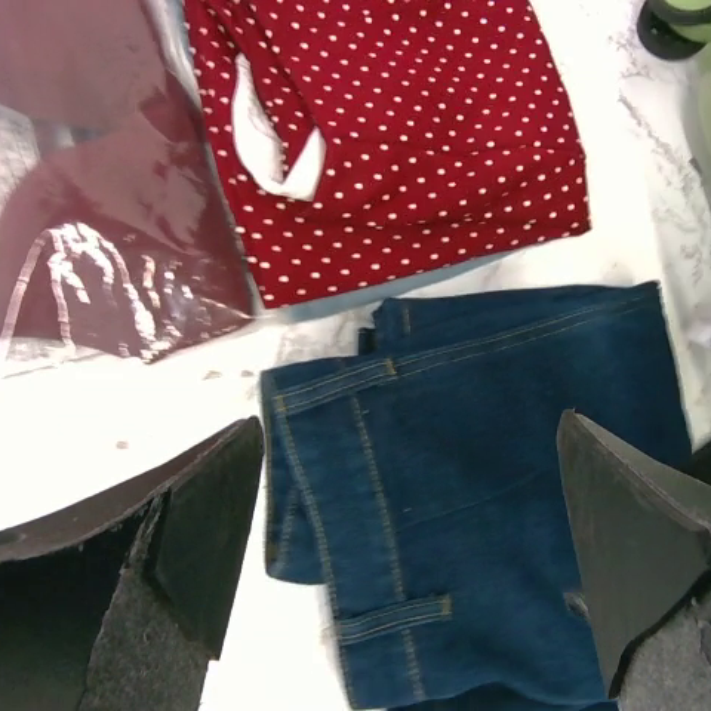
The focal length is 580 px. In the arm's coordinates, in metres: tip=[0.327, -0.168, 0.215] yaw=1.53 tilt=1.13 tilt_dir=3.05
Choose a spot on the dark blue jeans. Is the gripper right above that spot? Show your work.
Dark blue jeans: at (415, 488)
Going straight down, the gripper lands at: (378, 469)
Offset right in the image ~ 0.020 m
Offset up in the image ~ -0.010 m
Image right, in the arm's axes = (cos(yaw), sin(yaw)) = (cos(1.53), sin(1.53)) = (0.041, 0.999)
Image up, in the arm's axes = (-sin(yaw), cos(yaw)) = (-0.999, 0.041)
Move = offset right * image right + offset up * image up = 0.020 * (0.041, 0.999) + (-0.010) * (-0.999, 0.041) = (0.011, 0.020) m
New position = tip + move = (0.327, -0.168) + (0.011, 0.020) = (0.338, -0.148) m
Length of the move = sqrt(0.011**2 + 0.020**2) = 0.023 m
Lined up (within 0.02 m)? 0.023 >= 0.02, so no
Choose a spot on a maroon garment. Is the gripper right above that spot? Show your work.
Maroon garment: at (116, 255)
Going straight down, the gripper lands at: (378, 469)
Offset right in the image ~ -0.148 m
Offset up in the image ~ 0.116 m
Image right, in the arm's axes = (cos(yaw), sin(yaw)) = (cos(1.53), sin(1.53)) = (0.041, 0.999)
Image up, in the arm's axes = (-sin(yaw), cos(yaw)) = (-0.999, 0.041)
Move = offset right * image right + offset up * image up = -0.148 * (0.041, 0.999) + 0.116 * (-0.999, 0.041) = (-0.122, -0.143) m
New position = tip + move = (0.327, -0.168) + (-0.122, -0.143) = (0.205, -0.311) m
Length of the move = sqrt((-0.122)**2 + (-0.143)**2) = 0.188 m
Lined up (within 0.02 m)? 0.188 >= 0.02, so no
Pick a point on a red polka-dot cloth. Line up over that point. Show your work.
Red polka-dot cloth: at (434, 99)
Going straight down, the gripper lands at: (378, 469)
Offset right in the image ~ 0.029 m
Offset up in the image ~ 0.206 m
Image right, in the arm's axes = (cos(yaw), sin(yaw)) = (cos(1.53), sin(1.53)) = (0.041, 0.999)
Image up, in the arm's axes = (-sin(yaw), cos(yaw)) = (-0.999, 0.041)
Move = offset right * image right + offset up * image up = 0.029 * (0.041, 0.999) + 0.206 * (-0.999, 0.041) = (-0.205, 0.037) m
New position = tip + move = (0.327, -0.168) + (-0.205, 0.037) = (0.122, -0.131) m
Length of the move = sqrt((-0.205)**2 + 0.037**2) = 0.208 m
Lined up already (within 0.02 m)? 0.208 >= 0.02, so no
